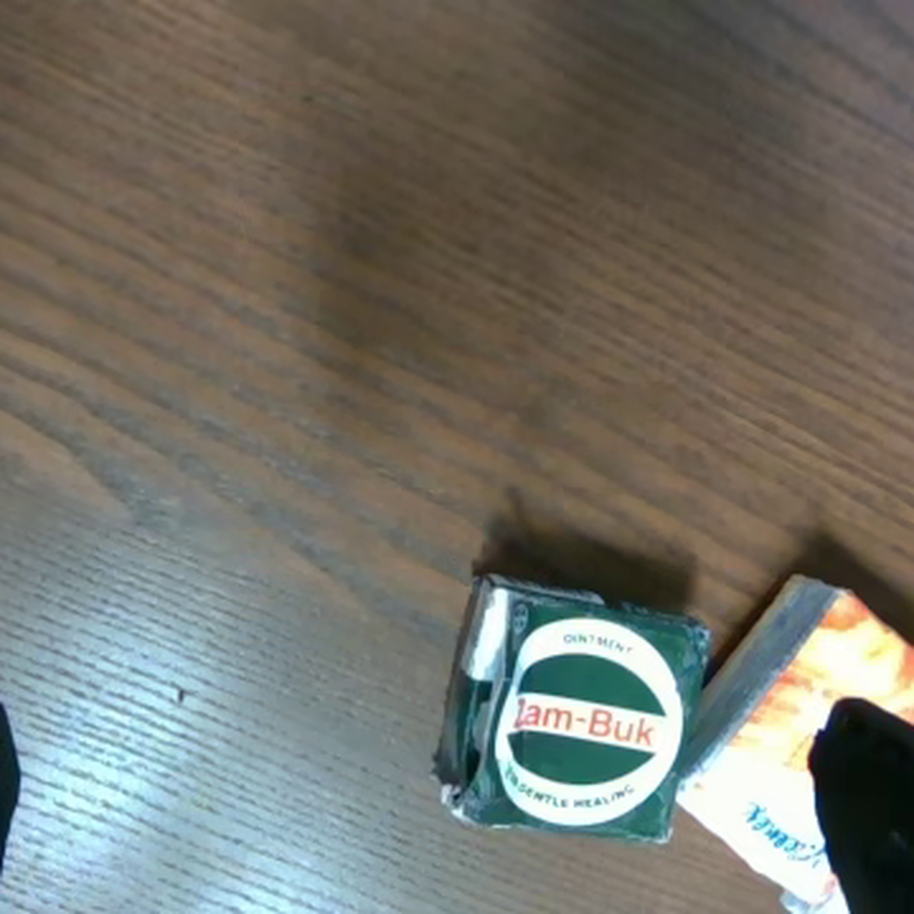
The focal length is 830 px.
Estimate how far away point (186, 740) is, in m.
0.24
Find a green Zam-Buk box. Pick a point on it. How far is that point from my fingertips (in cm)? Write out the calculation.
Where the fingertips would meet: pixel (398, 750), depth ≈ 9.5 cm
Green Zam-Buk box: pixel (572, 696), depth ≈ 21.4 cm
Ahead = object depth − fingertip depth = 21.4 − 9.5 = 11.9 cm
Right of the fingertips ≈ 4.4 cm
Down from the fingertips ≈ 2.8 cm
Straight-line distance = √(ahead² + right² + down²) = √(11.9² + 4.4² + 2.8²) = 13.0 cm
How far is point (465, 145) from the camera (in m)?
0.23
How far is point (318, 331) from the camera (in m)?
0.23
